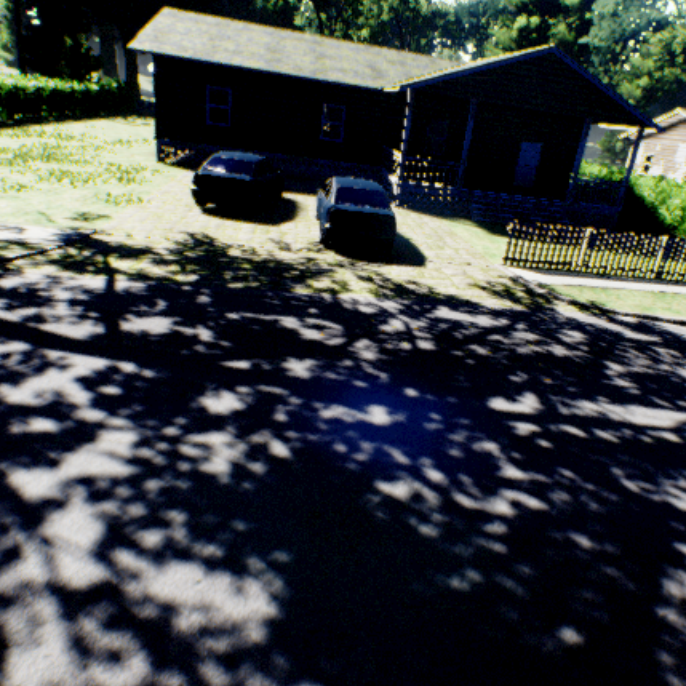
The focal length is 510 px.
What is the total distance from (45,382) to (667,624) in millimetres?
6764

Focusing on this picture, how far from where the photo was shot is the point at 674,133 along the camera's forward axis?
33196mm

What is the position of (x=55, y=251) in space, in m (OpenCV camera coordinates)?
(-5.54, -1.84, 10.77)

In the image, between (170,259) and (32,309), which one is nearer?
(32,309)

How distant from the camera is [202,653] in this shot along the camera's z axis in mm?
3675

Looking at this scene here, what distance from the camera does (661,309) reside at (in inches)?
441

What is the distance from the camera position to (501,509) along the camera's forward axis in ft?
16.5

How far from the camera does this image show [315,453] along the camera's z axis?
5.64m

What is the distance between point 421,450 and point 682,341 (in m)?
7.25

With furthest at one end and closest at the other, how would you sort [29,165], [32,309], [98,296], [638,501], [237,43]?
1. [237,43]
2. [29,165]
3. [98,296]
4. [32,309]
5. [638,501]

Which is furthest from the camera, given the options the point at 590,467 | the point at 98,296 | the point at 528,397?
the point at 98,296

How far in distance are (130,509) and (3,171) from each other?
56.9ft

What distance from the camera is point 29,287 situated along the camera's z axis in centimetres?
910

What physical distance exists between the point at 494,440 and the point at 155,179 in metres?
17.8

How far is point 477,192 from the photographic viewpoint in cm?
2013

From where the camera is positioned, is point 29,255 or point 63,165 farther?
point 63,165

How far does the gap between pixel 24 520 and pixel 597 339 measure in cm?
891

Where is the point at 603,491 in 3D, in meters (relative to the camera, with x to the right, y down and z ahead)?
(2.84, 1.61, 5.34)

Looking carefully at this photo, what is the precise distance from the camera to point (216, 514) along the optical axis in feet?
15.7

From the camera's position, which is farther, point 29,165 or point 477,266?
point 29,165

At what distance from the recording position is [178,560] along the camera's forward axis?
433 centimetres

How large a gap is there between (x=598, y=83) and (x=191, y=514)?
68.8ft

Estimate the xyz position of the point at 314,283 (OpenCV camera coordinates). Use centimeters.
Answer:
(-52, -124, 1053)
